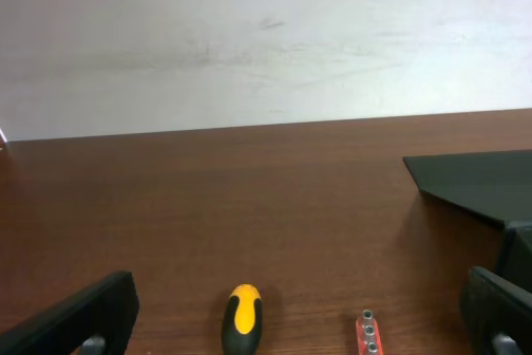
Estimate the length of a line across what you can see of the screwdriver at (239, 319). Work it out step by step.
Physical span ≈ 2.7 cm
Edge pixels: (224, 319), (261, 319)
Apparent span = 261 - 224 = 37 px
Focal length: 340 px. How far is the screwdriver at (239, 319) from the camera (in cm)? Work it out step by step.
Depth = focal length × physical span / apparent span = 340 × 2.7 / 37 = 24.8 cm
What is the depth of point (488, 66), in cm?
58.4
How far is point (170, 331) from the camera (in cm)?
27.4
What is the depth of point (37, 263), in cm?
34.6
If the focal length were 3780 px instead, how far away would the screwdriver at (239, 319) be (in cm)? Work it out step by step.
Depth = focal length × physical span / apparent span = 3780 × 2.7 / 37 = 275.8 cm
